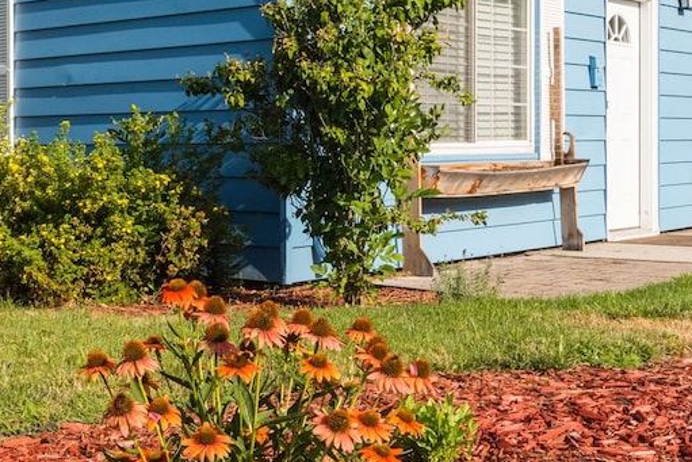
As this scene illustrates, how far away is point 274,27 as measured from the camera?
8.06 m

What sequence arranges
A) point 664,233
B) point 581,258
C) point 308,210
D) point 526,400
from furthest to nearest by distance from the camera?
1. point 664,233
2. point 581,258
3. point 308,210
4. point 526,400

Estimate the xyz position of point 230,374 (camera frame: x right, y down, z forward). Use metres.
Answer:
(-0.23, 0.28, 2.42)

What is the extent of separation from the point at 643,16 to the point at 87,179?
23.6 ft

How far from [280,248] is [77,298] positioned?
152 cm

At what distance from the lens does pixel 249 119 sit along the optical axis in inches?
328

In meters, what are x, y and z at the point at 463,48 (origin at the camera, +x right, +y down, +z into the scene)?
(0.94, -1.49, 9.97)

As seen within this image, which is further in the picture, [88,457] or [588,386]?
[588,386]

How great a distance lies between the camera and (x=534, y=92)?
35.2ft

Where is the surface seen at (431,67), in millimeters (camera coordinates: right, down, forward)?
(657, -1286, 9605)

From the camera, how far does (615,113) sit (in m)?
12.5

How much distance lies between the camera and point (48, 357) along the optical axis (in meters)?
5.76

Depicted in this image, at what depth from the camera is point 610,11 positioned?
12.3m

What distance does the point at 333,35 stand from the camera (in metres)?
7.45

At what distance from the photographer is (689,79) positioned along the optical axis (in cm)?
1373

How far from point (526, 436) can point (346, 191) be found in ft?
12.0

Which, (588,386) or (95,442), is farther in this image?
(588,386)

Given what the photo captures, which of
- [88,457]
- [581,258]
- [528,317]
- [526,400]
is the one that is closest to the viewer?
[88,457]

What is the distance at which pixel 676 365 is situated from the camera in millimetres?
5603

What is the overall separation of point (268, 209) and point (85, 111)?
1933 mm

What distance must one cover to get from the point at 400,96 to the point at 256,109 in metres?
1.01

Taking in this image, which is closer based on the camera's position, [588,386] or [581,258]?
[588,386]

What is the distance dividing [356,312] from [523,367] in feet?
6.77
